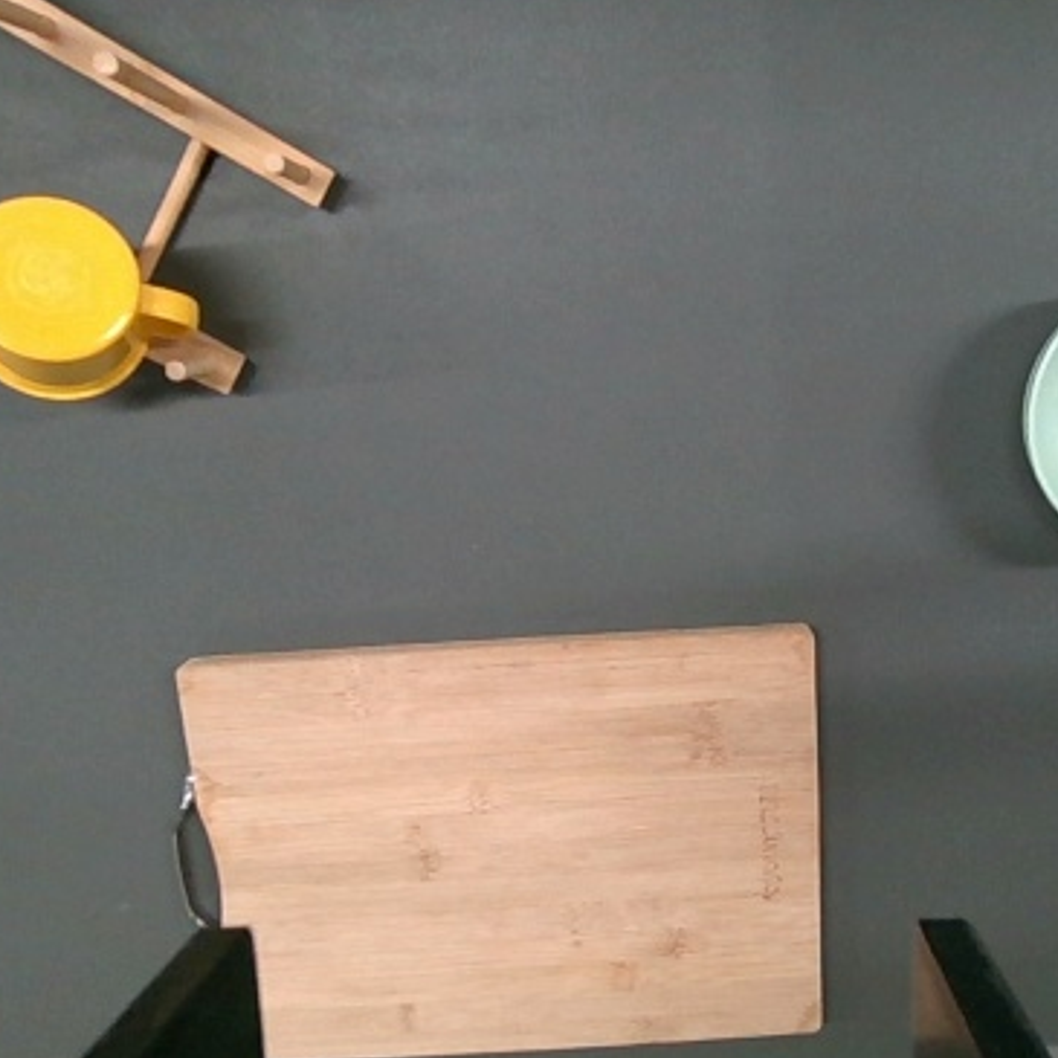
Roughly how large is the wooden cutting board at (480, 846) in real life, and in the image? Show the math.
Real size ≈ 32.4 cm
Opposite edges: (217, 861), (816, 828)
Size in pixels = √((816 − 217)² + (861 − 828)²) = 600 px
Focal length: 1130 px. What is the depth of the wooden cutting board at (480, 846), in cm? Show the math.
Distance = focal length × real size ÷ size in pixels = 1130 × 32.4 ÷ 600 = 61.0 cm
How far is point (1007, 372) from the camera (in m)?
0.565
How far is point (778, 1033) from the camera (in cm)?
63.6
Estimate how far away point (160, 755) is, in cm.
60.2
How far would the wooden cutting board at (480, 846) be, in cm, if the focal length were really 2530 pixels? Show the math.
Distance = focal length × real size ÷ size in pixels = 2530 × 32.4 ÷ 600 = 136.6 cm
